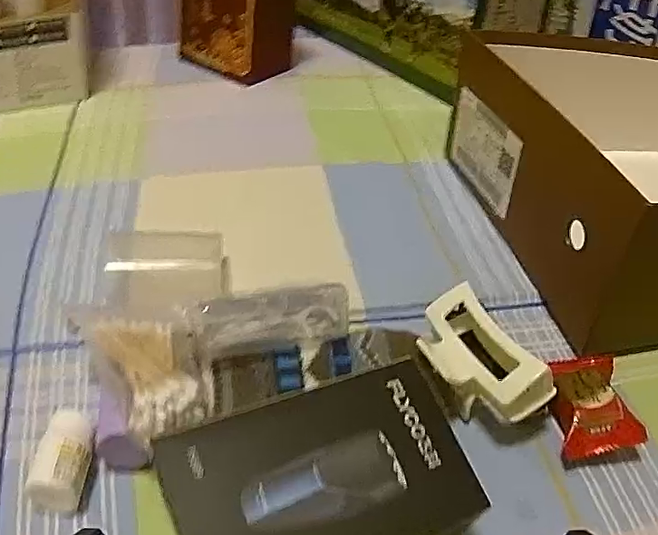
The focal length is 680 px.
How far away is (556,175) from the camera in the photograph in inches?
16.32

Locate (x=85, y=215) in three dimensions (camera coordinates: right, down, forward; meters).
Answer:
(-0.179, -0.042, 0.478)

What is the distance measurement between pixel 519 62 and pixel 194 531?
1.488 feet

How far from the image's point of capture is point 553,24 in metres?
0.749

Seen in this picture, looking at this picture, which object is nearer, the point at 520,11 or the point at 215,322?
the point at 215,322

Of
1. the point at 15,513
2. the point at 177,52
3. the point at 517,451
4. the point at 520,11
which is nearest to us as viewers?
the point at 15,513

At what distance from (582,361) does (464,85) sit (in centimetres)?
24.9

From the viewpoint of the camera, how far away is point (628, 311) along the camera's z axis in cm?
38.7

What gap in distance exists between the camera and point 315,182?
530 millimetres

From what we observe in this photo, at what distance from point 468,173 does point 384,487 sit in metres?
0.333

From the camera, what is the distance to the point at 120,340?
33.1cm

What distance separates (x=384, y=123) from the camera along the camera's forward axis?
24.28 inches

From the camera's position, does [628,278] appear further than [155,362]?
Yes

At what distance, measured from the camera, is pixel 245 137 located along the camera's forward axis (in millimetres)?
577

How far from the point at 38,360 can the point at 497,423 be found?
268 millimetres

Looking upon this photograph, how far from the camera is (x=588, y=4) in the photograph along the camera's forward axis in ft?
2.293

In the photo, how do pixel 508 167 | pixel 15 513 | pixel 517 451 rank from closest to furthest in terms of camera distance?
pixel 15 513 < pixel 517 451 < pixel 508 167

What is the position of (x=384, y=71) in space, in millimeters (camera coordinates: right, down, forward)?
(59, -214, 712)

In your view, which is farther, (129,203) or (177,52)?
(177,52)

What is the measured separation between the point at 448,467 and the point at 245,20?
1.587 ft

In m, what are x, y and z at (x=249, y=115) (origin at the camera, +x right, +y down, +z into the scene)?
(-0.072, -0.140, 0.609)

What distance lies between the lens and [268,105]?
62.8cm

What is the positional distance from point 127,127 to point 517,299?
1.200 feet
